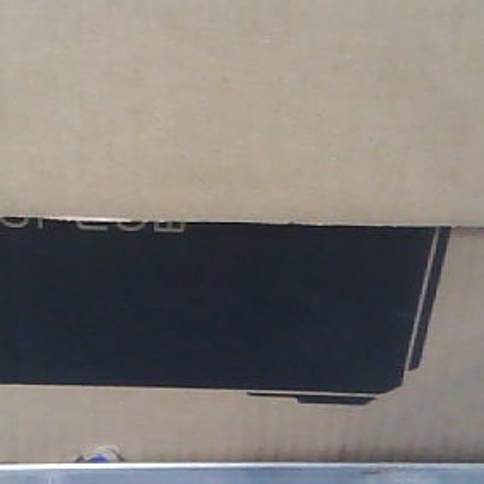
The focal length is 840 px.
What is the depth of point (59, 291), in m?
0.280
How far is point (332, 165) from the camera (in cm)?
24.2
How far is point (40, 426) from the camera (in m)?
0.310
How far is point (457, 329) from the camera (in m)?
0.289
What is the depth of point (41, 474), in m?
0.317
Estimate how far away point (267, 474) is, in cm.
31.7
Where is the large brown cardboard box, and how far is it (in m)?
(130, 158), 0.240 m
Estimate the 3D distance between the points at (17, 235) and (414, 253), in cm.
12.8
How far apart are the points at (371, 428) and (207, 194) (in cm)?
12.1
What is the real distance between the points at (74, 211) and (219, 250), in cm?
5.1
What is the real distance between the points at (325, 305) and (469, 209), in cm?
5.7
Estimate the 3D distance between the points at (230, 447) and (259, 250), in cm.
8.5
